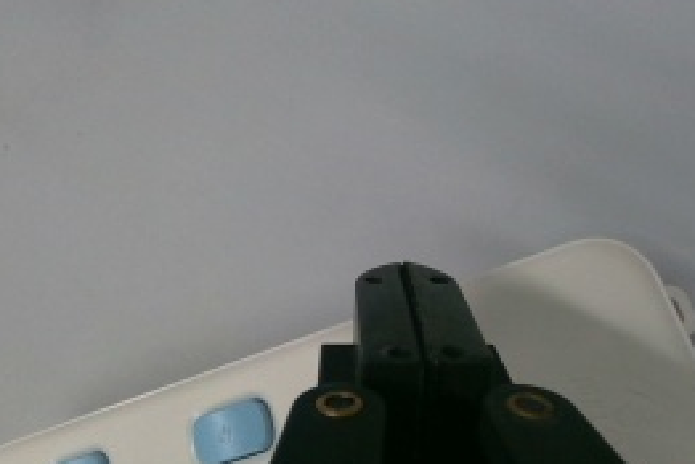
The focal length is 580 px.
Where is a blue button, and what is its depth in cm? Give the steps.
Location: (234, 428)
Edges: (224, 406), (240, 457)
Apparent size = √((240 − 224)² + (457 − 406)²) = 53 px
Physical size ≈ 1.1 cm
Depth = focal length × physical size / apparent size = 580 × 1.1 / 53 = 12.0 cm
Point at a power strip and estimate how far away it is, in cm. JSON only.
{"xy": [579, 319], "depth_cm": 10.7}
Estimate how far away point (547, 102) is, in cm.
14.9
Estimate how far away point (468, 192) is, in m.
0.15
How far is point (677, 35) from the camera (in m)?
0.14
